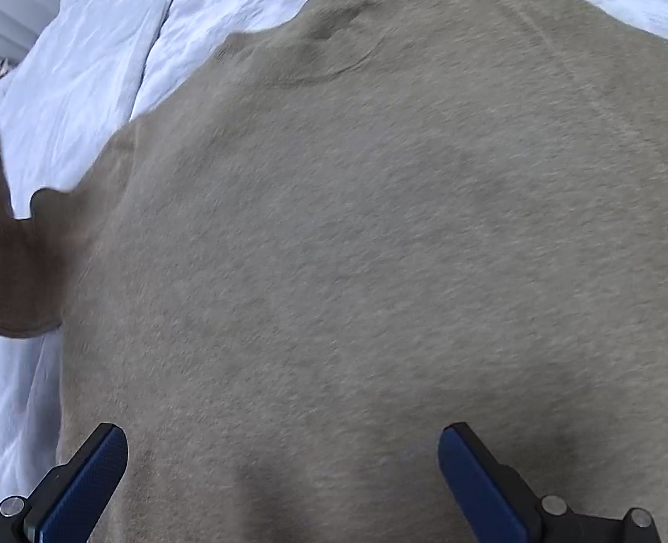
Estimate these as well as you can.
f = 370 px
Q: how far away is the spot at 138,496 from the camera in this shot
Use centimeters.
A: 15.2 centimeters
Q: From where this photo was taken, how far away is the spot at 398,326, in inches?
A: 5.9 inches
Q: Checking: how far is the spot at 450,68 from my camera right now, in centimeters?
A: 18.1 centimeters
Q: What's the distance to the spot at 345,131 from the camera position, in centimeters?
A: 19.2 centimeters
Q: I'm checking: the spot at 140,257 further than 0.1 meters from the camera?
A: Yes
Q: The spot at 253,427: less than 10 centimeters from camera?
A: No
